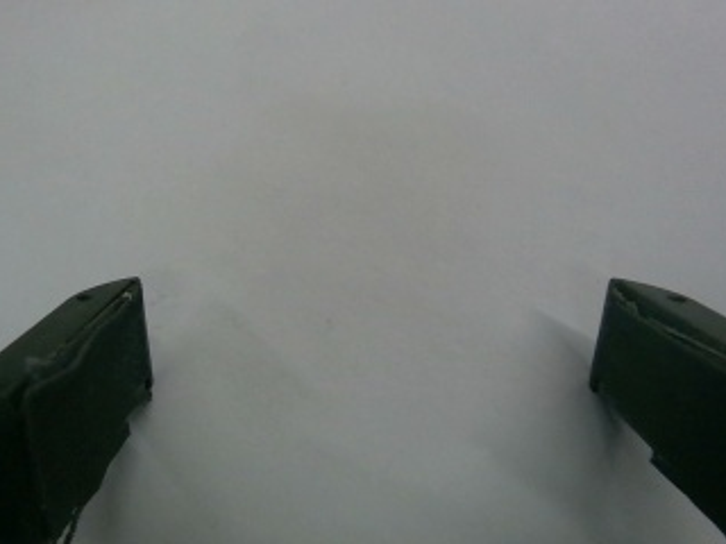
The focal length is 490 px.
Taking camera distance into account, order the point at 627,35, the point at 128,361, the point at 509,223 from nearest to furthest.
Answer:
the point at 128,361, the point at 509,223, the point at 627,35

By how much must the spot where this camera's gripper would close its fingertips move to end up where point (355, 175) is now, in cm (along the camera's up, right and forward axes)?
(3.1, -0.3, 1.1)

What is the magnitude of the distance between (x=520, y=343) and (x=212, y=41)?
0.400ft

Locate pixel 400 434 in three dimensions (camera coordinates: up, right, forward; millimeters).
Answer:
(-31, 7, 95)

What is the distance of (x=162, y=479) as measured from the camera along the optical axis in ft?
0.285

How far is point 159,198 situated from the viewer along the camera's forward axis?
0.116m

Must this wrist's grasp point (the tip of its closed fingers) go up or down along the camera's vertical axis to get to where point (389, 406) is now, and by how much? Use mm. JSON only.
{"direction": "down", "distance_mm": 20}

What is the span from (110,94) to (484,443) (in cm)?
13.1

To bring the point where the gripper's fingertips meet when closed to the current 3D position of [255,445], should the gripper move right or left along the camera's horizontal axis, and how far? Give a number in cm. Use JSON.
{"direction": "left", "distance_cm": 2.1}

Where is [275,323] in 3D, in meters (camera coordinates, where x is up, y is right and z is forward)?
(-0.011, -0.019, 0.103)

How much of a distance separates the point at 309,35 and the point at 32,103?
8.2 cm

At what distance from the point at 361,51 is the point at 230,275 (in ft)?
0.274

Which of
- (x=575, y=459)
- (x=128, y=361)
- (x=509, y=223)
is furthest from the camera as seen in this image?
(x=509, y=223)

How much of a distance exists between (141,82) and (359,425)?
112 mm

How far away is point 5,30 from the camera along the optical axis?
0.471 ft

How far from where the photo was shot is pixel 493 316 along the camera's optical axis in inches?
4.25

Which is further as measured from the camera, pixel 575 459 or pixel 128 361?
pixel 575 459

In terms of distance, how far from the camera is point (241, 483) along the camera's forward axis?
0.289 ft

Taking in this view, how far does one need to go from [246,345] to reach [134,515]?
36 mm

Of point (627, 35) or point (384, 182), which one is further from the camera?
point (627, 35)

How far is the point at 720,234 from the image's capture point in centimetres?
12.5

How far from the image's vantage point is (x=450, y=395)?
0.327ft

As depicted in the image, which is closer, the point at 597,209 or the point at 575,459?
the point at 575,459

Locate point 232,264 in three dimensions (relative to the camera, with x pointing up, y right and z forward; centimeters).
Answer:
(0.2, -2.9, 10.9)

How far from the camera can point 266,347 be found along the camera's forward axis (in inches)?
3.94

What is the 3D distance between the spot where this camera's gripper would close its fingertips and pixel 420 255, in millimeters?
16

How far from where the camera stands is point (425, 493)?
9.1 centimetres
